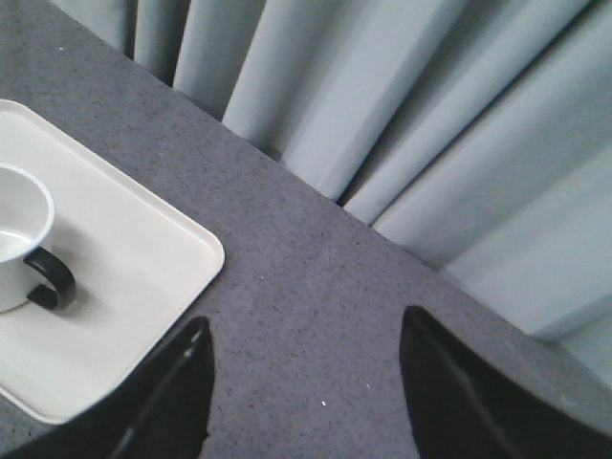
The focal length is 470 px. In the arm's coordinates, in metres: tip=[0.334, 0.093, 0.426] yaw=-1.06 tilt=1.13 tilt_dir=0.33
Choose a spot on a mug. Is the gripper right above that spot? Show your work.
Mug: pixel (26, 201)
Where the gripper would land: below the image
Gap right in the image ≈ -0.162 m
Gap up in the image ≈ 0.220 m
Image right, in the arm's axes = (cos(yaw), sin(yaw)) = (cos(-1.06), sin(-1.06)) = (0.489, -0.872)
Image up, in the arm's axes = (-sin(yaw), cos(yaw)) = (0.872, 0.489)
Move = gap right · image right + gap up · image up = -0.162 · (0.489, -0.872) + 0.220 · (0.872, 0.489) = (0.113, 0.249) m
Goal = tip + move = (0.334, 0.093) + (0.113, 0.249) = (0.447, 0.342) m
Length of the move = √(0.113² + 0.249²) = 0.273 m
Lined up (within 0.02 m)? 0.273 ≥ 0.02, so no
